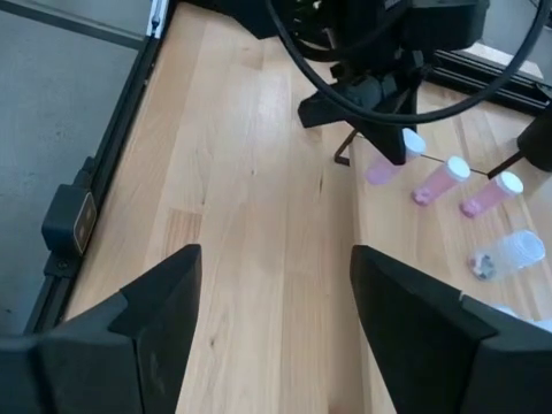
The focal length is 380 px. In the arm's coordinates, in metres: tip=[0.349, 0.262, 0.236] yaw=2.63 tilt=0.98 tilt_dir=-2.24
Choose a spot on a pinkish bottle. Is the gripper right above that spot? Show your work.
Pinkish bottle: pixel (383, 170)
Spot straight below the gripper: (180, 394)
Gap right in the picture ≈ 0.197 m
Gap up in the picture ≈ 0.224 m
Picture right, in the arm's axes = (cos(yaw), sin(yaw)) = (cos(2.63), sin(2.63)) = (-0.872, 0.490)
Picture up, in the arm's axes = (-sin(yaw), cos(yaw)) = (-0.490, -0.872)
Move = gap right * picture right + gap up * picture up = 0.197 * (-0.872, 0.490) + 0.224 * (-0.490, -0.872) = (-0.282, -0.099) m
Goal = tip + move = (0.349, 0.262) + (-0.282, -0.099) = (0.067, 0.163) m
Distance to move = sqrt((-0.282)^2 + (-0.099)^2) = 0.299 m
Lined up (within 0.02 m)? 0.299 >= 0.02, so no
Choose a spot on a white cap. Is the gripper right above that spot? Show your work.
White cap: pixel (508, 182)
Spot straight below the gripper: (180, 394)
Gap right in the picture ≈ 0.321 m
Gap up in the picture ≈ 0.203 m
Picture right, in the arm's axes = (cos(yaw), sin(yaw)) = (cos(2.63), sin(2.63)) = (-0.872, 0.490)
Picture up, in the arm's axes = (-sin(yaw), cos(yaw)) = (-0.490, -0.872)
Move = gap right * picture right + gap up * picture up = 0.321 * (-0.872, 0.490) + 0.203 * (-0.490, -0.872) = (-0.379, -0.020) m
Goal = tip + move = (0.349, 0.262) + (-0.379, -0.020) = (-0.030, 0.242) m
Distance to move = sqrt((-0.379)^2 + (-0.020)^2) = 0.380 m
Lined up (within 0.02 m)? 0.380 >= 0.02, so no
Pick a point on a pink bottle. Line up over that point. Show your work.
Pink bottle: pixel (452, 173)
Spot straight below the gripper: (180, 394)
Gap right in the picture ≈ 0.249 m
Gap up in the picture ≈ 0.202 m
Picture right, in the arm's axes = (cos(yaw), sin(yaw)) = (cos(2.63), sin(2.63)) = (-0.872, 0.490)
Picture up, in the arm's axes = (-sin(yaw), cos(yaw)) = (-0.490, -0.872)
Move = gap right * picture right + gap up * picture up = 0.249 * (-0.872, 0.490) + 0.202 * (-0.490, -0.872) = (-0.316, -0.054) m
Goal = tip + move = (0.349, 0.262) + (-0.316, -0.054) = (0.033, 0.208) m
Distance to move = sqrt((-0.316)^2 + (-0.054)^2) = 0.321 m
Lined up already (within 0.02 m)? 0.321 >= 0.02, so no
